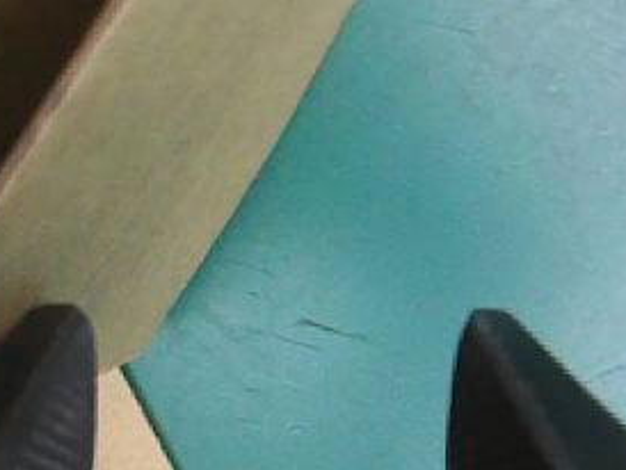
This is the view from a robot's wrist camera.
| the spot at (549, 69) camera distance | 0.26 metres |
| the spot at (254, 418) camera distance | 0.28 metres |
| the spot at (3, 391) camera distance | 0.10 metres |
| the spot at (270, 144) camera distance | 0.27 metres |
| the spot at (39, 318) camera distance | 0.11 metres |
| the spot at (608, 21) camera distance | 0.26 metres |
